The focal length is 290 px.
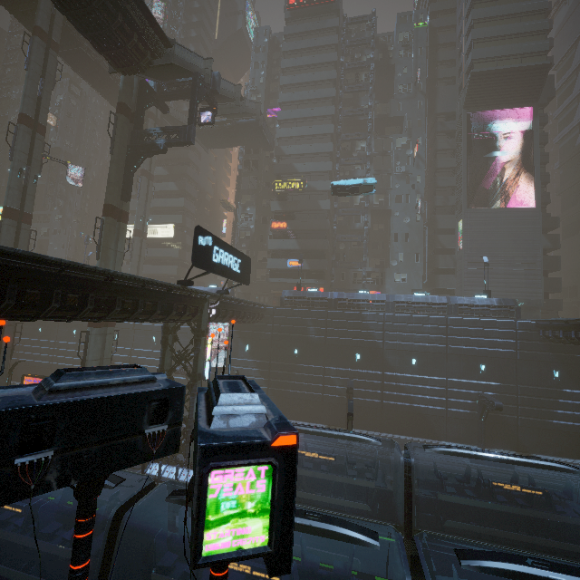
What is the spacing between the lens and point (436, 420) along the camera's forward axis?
28250mm

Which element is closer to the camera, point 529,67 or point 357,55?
point 529,67

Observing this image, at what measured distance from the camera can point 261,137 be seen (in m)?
43.5

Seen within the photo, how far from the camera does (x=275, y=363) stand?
32.1 meters

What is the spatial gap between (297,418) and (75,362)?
97.6 ft

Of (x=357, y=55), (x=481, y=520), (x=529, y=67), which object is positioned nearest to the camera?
(x=481, y=520)

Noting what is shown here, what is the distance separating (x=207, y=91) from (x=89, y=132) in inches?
2089

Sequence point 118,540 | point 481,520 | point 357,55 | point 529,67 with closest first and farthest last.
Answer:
1. point 118,540
2. point 481,520
3. point 529,67
4. point 357,55

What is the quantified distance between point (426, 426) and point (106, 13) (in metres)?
40.2

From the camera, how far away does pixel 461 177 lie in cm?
4119

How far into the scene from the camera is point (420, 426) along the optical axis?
93.5 ft

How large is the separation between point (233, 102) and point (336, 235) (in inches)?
843

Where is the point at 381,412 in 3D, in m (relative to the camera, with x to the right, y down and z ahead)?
(9.29, 12.53, 29.59)

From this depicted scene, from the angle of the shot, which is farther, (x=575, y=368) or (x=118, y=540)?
(x=575, y=368)

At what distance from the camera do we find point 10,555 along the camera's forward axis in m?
10.8

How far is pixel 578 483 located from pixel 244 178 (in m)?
51.2

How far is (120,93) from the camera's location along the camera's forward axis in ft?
81.5

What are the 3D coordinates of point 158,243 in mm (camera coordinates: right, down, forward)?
(-23743, -8404, 52219)

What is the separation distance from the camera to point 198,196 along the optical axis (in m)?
55.2

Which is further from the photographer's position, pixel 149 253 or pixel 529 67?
pixel 149 253

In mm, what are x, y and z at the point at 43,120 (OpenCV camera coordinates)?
(-24309, -16637, 28547)

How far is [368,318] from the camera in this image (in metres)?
30.5

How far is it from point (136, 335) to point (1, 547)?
88.7ft
